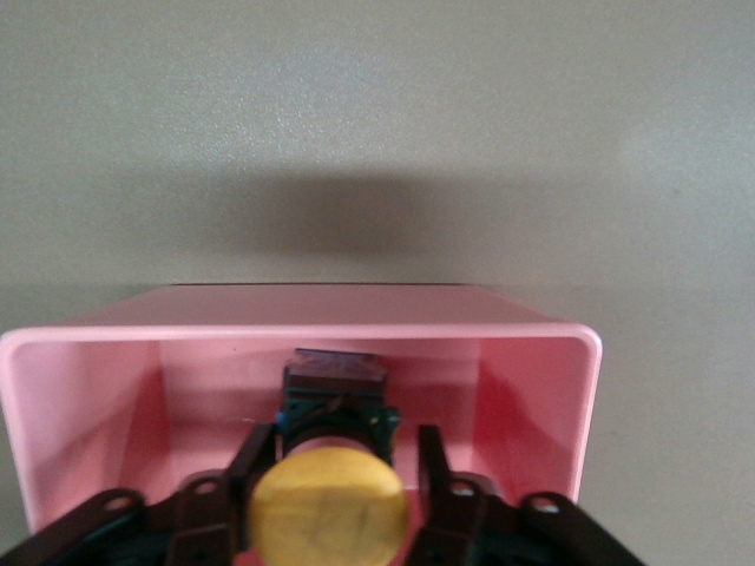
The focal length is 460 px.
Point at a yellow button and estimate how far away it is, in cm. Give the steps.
Location: (328, 506)
Endpoints: (250, 506), (406, 506)
Apparent span = 406 - 250 = 156 px
Real span ≈ 3.8 cm
Depth = focal length · real span / apparent span = 460 · 3.8 / 156 = 11.2 cm
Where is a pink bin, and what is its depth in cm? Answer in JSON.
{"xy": [137, 394], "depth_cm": 15.6}
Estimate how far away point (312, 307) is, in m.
0.13
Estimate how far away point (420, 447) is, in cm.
13.9
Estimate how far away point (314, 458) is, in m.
0.11
